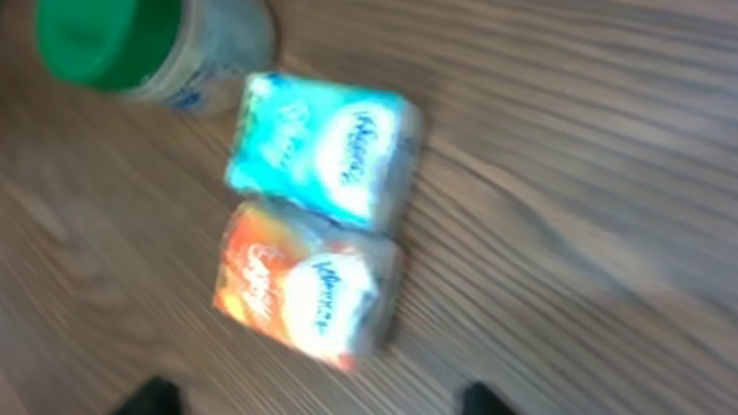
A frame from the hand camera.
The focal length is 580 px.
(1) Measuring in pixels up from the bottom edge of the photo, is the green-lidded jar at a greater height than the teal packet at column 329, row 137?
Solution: Yes
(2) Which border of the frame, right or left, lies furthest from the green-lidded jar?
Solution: Right
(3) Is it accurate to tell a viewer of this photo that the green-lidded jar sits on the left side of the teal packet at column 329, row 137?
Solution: Yes
